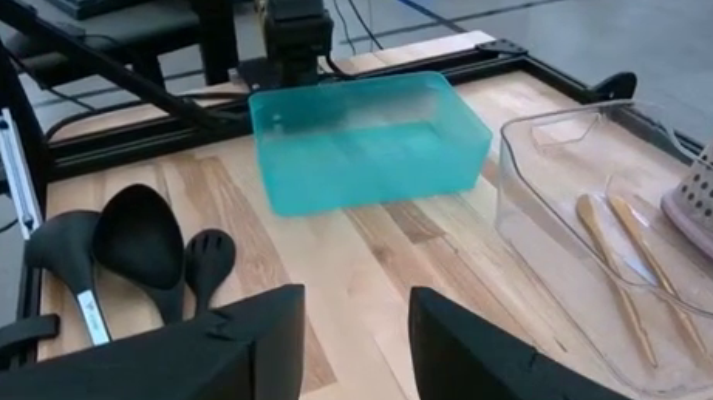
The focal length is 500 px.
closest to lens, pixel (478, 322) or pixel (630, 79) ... Pixel (478, 322)
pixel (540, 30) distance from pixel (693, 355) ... 142 inches
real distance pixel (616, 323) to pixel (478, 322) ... 16 inches
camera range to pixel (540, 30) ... 143 inches
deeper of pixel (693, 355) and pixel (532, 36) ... Pixel (532, 36)
